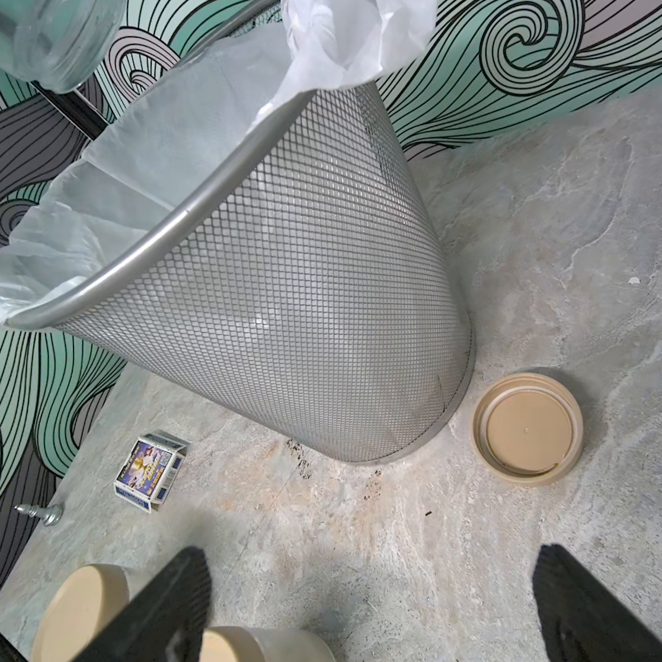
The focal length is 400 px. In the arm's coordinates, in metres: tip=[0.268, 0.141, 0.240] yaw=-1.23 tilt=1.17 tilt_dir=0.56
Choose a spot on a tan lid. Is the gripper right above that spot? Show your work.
Tan lid: pixel (526, 416)
Where the gripper would land: (534, 636)
Error right in the picture ≈ 0.028 m (as if seen from straight overhead; perspective puts the point's pixel left of the landing spot)
Error up in the picture ≈ 0.139 m
Picture right, in the arm's axes = (cos(yaw), sin(yaw)) = (cos(-1.23), sin(-1.23)) = (0.334, -0.942)
Picture up, in the arm's axes = (-sin(yaw), cos(yaw)) = (0.942, 0.334)
Move = error right × picture right + error up × picture up = 0.028 × (0.334, -0.942) + 0.139 × (0.942, 0.334) = (0.140, 0.020) m
Goal = tip + move = (0.268, 0.141) + (0.140, 0.020) = (0.408, 0.161) m
Distance to move = √(0.140² + 0.020²) = 0.141 m
Lined up (within 0.02 m)? 0.141 ≥ 0.02, so no
